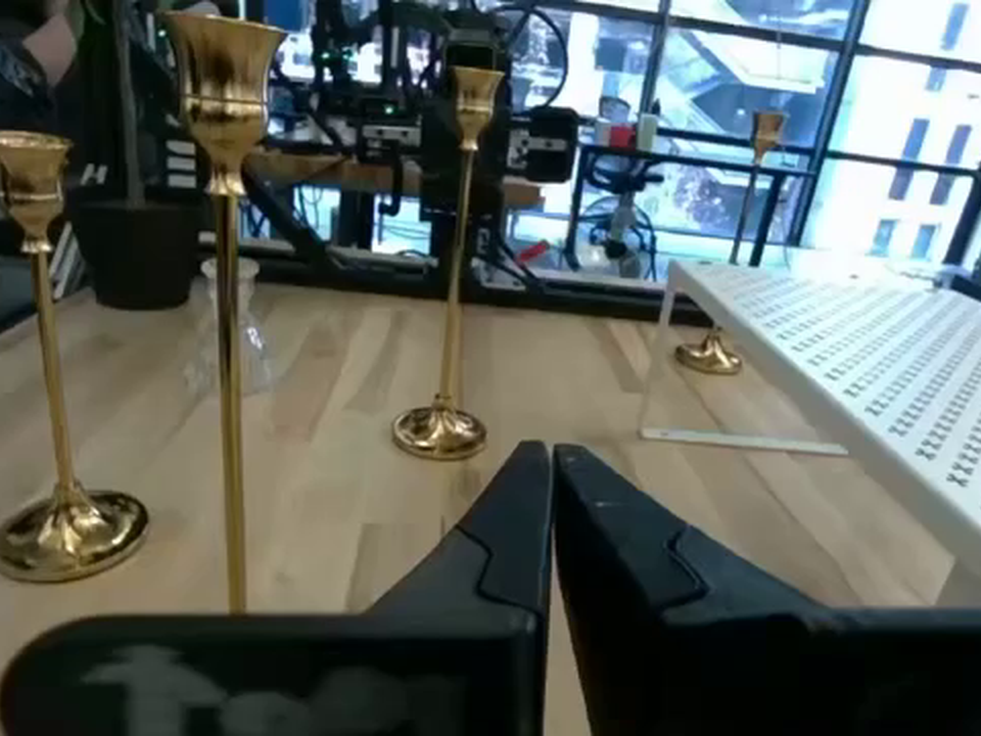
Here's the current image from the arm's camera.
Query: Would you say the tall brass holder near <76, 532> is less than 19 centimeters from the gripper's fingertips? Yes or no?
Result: No
